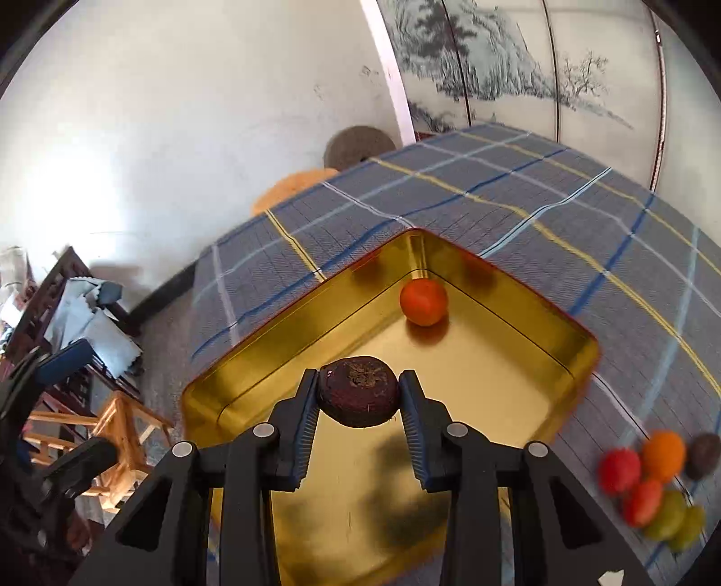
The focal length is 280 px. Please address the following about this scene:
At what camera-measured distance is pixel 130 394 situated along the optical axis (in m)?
1.04

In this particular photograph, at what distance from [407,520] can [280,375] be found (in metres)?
0.15

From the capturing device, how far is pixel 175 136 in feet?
3.34

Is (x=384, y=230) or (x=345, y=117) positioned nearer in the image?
(x=384, y=230)

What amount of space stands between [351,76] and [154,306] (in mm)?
1926

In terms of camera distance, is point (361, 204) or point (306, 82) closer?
point (361, 204)

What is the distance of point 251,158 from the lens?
4.289 ft

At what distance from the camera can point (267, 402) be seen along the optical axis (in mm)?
206

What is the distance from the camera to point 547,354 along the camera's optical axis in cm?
16.5

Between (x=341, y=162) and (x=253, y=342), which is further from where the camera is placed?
(x=341, y=162)

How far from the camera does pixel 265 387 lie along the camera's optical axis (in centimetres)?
21.4

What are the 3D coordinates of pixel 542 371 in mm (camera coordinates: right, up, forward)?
(128, -46, 159)

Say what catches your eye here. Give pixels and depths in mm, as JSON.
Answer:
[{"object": "dark brown round fruit", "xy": [358, 390], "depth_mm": 104}, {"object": "orange fruit", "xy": [424, 301], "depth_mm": 199}, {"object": "blue plaid cloth", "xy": [518, 212], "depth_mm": 271}, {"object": "gold tin tray", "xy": [581, 338], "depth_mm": 124}]

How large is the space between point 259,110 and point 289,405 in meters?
1.60

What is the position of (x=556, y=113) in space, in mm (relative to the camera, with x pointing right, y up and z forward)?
(740, 722, 644)

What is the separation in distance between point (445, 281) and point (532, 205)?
17.7 centimetres

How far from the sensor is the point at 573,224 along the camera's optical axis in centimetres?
23.9

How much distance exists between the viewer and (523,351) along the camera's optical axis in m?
0.17
